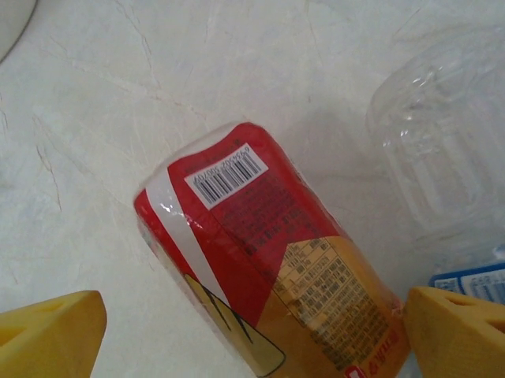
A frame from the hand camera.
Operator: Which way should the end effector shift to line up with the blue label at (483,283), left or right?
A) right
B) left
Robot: A) right
